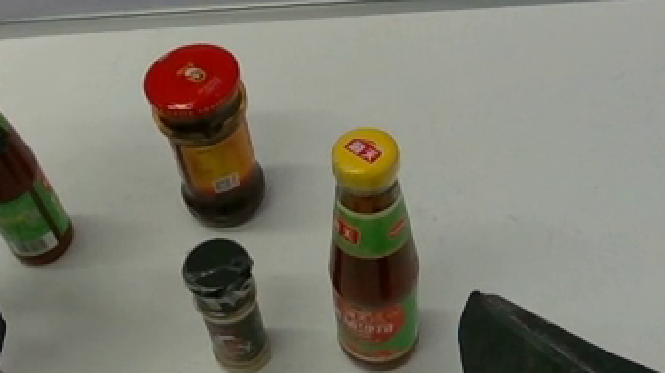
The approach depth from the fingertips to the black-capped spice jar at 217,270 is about 18 cm.
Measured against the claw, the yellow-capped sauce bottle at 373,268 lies right.
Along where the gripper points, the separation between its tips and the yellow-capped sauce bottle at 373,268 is 16 cm.
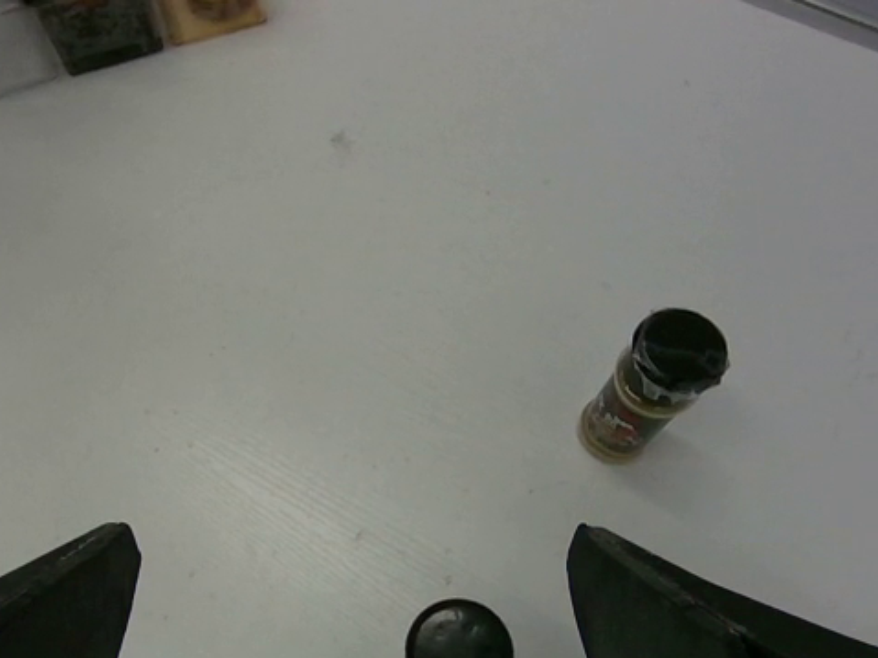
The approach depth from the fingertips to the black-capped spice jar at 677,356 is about 15 cm.
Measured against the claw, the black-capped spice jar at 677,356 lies right.
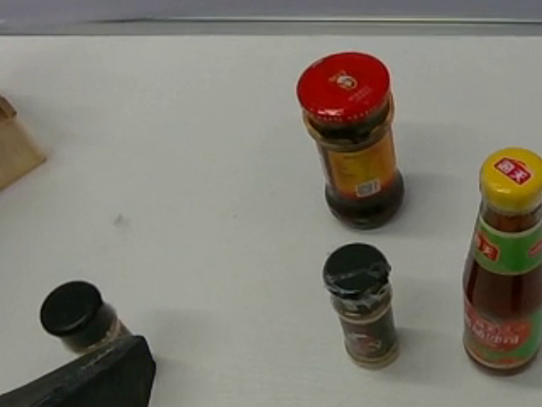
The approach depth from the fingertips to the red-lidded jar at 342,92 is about 30 cm.
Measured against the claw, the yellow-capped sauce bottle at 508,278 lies right.
